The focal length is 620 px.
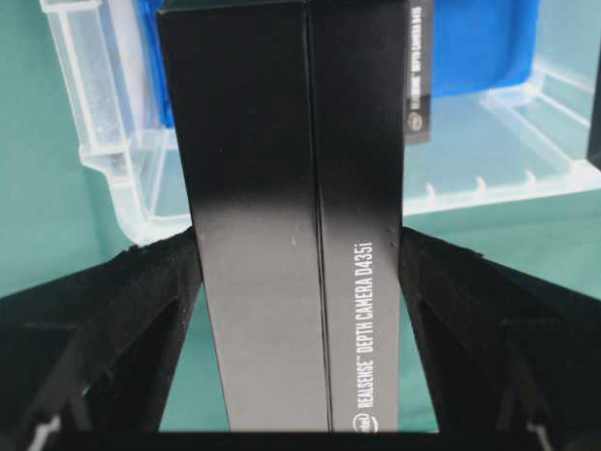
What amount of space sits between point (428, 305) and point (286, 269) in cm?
3.8

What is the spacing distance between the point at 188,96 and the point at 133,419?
6.7 centimetres

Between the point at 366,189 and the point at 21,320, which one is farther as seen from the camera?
the point at 366,189

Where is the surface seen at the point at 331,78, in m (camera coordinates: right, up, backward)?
(0.007, 0.031, -0.132)

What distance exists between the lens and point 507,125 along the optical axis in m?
0.442

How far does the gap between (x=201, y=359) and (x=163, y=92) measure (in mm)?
274

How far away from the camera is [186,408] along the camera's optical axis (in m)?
0.612

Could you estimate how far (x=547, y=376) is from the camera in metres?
0.087

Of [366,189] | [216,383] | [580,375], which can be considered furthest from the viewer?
[216,383]

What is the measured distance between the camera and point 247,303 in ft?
0.528

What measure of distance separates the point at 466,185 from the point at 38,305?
0.984ft

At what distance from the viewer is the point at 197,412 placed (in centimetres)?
61.6

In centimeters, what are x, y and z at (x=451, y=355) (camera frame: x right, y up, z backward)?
(3.2, -2.8, -13.3)

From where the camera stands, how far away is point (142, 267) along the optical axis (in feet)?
0.412

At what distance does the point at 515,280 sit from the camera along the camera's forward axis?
114mm

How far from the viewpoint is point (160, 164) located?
1.304ft

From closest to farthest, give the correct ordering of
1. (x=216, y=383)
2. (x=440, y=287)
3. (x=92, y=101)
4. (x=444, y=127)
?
(x=440, y=287), (x=92, y=101), (x=444, y=127), (x=216, y=383)

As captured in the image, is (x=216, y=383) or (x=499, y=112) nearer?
(x=499, y=112)

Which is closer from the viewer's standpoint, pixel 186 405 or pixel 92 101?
pixel 92 101

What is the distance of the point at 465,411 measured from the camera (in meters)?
0.123

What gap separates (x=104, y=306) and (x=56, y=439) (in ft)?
0.076

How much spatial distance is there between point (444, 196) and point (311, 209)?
0.738ft

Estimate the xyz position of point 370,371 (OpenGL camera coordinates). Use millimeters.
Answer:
(20, -41, -173)
